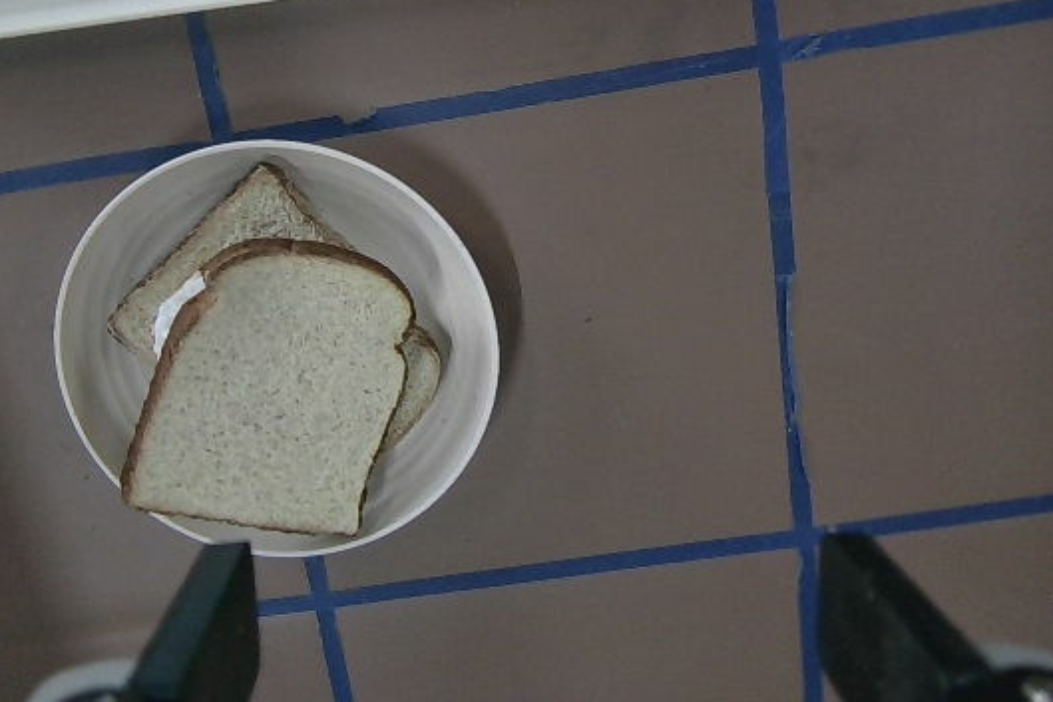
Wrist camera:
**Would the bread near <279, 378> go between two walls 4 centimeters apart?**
no

